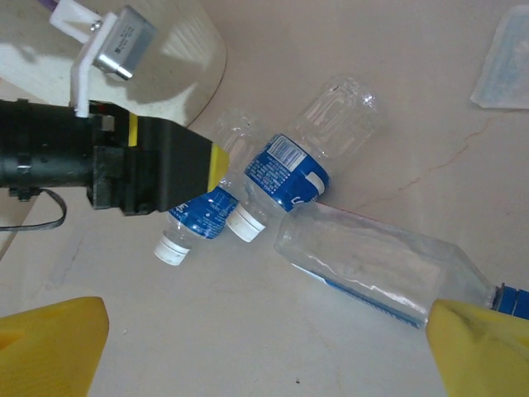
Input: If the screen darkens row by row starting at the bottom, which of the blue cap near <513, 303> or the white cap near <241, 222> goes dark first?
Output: the blue cap
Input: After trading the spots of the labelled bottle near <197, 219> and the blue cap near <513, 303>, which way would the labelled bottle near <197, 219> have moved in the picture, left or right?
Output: right
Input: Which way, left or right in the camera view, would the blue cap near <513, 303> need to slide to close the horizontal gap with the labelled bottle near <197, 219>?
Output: left
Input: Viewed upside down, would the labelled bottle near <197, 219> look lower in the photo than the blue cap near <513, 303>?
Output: yes
